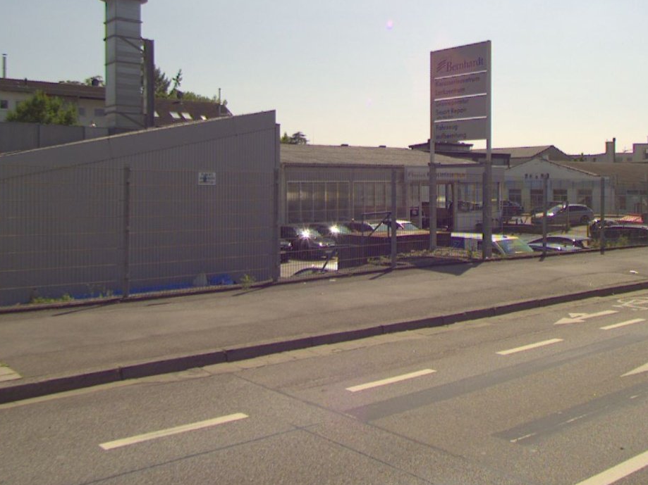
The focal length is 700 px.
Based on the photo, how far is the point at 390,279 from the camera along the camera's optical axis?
11177 millimetres

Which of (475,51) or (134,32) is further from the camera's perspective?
(134,32)

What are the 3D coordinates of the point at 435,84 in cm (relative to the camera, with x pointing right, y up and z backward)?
(254, 347, -1565)

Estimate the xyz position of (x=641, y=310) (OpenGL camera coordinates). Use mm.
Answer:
(4287, -875, -9451)

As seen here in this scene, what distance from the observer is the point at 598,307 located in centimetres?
972

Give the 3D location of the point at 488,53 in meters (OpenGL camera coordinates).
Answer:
(3.48, 3.85, -14.43)

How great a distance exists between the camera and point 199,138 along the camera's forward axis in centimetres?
1524

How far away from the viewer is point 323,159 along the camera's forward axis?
43.6m

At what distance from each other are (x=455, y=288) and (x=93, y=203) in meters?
7.48

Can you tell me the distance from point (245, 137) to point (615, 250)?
29.6ft

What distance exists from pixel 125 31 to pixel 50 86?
55340mm

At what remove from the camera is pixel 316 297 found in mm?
9419

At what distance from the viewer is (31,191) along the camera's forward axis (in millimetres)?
13105

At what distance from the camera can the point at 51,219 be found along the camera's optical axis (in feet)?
43.9

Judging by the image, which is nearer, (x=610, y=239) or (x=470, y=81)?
(x=470, y=81)

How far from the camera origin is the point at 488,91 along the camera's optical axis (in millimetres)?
14461

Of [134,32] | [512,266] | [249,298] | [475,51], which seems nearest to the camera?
[249,298]

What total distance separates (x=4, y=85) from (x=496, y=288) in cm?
6638

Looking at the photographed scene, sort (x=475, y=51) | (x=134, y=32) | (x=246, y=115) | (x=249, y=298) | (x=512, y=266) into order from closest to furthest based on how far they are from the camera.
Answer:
(x=249, y=298)
(x=512, y=266)
(x=475, y=51)
(x=246, y=115)
(x=134, y=32)

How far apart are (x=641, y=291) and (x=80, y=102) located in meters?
68.6

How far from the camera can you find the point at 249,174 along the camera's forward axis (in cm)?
1609

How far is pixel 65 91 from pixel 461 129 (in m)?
61.9

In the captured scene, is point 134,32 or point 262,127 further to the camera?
point 134,32
